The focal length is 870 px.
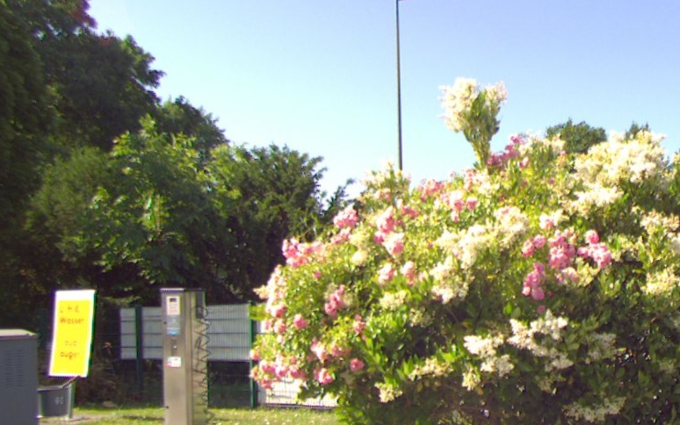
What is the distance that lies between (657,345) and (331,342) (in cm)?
139

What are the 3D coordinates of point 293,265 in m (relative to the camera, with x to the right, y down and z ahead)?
(-0.18, 0.21, 3.67)

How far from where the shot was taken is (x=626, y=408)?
357cm

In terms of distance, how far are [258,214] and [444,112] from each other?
43.9 feet

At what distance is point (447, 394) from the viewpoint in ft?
11.8

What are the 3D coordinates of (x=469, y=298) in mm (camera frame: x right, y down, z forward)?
(509, 321, 3386)

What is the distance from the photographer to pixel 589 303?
138 inches

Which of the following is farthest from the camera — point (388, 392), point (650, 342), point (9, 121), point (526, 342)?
point (9, 121)

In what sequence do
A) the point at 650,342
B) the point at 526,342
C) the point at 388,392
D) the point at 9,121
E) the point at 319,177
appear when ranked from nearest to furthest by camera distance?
the point at 526,342 < the point at 650,342 < the point at 388,392 < the point at 9,121 < the point at 319,177

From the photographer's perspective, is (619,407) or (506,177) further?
(506,177)

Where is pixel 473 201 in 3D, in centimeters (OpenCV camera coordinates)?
(60, -5, 389)

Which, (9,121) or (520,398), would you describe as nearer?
(520,398)

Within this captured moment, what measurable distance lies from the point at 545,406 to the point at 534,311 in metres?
0.55

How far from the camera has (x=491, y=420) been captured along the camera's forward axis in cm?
419

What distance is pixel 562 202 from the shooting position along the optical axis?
3.90 metres

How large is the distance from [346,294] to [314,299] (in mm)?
221

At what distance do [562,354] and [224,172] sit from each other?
1769 cm

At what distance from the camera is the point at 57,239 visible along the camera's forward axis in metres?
20.5

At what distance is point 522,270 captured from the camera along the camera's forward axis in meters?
3.30

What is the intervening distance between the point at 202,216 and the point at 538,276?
16438mm

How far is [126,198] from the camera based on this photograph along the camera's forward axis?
18133 millimetres

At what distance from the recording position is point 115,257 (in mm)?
17662
